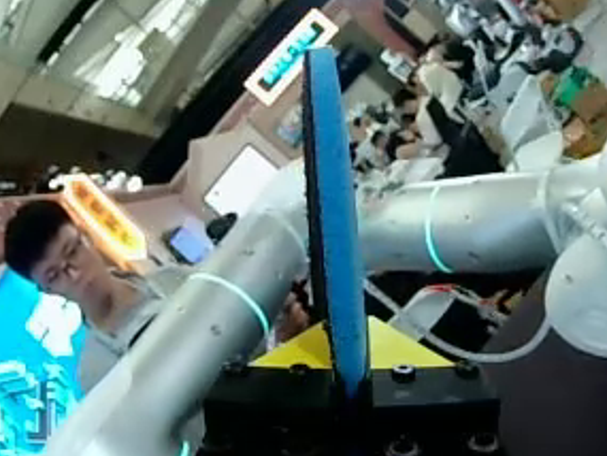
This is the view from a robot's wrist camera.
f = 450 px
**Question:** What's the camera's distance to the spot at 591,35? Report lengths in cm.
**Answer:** 342 centimetres

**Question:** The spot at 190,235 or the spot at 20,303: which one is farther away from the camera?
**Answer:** the spot at 190,235

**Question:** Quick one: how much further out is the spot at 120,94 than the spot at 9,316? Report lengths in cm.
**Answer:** 560 centimetres

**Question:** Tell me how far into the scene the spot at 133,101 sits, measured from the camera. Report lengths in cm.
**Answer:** 714 centimetres

